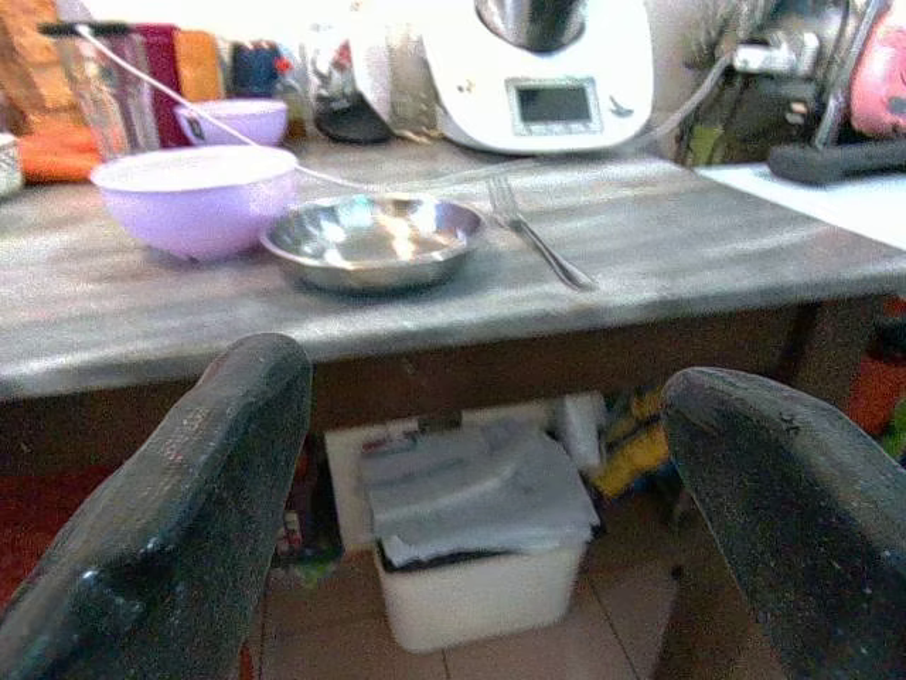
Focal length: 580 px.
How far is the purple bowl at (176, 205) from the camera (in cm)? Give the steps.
Actual size ≈ 12.6 cm
Endpoints: (109, 210), (296, 197)
Apparent size = √((296 - 109)² + (210 - 197)²) = 187 px
Depth = focal length × actual size / apparent size = 580 × 12.6 / 187 = 39.1 cm
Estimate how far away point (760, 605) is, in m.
0.08
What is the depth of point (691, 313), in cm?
37.4
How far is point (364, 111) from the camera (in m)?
0.82
